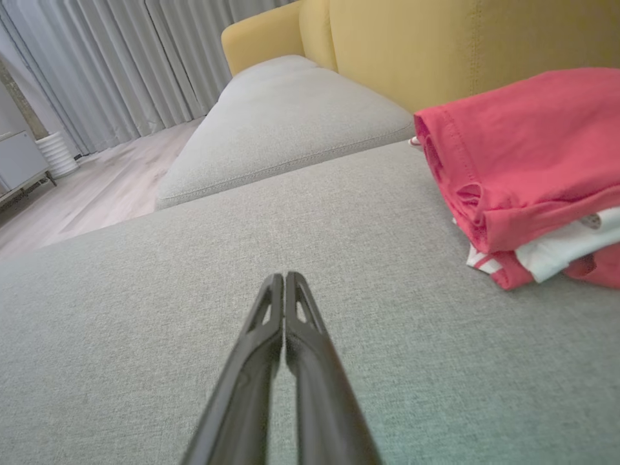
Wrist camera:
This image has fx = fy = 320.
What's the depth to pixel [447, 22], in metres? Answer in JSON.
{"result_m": 0.519}
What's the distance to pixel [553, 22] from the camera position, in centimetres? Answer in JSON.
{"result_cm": 47.1}
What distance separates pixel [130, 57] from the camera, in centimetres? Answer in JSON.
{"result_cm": 309.2}
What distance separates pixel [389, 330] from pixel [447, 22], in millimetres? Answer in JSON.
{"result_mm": 533}
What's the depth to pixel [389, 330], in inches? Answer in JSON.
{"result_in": 6.8}
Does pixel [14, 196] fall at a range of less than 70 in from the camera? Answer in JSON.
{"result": false}
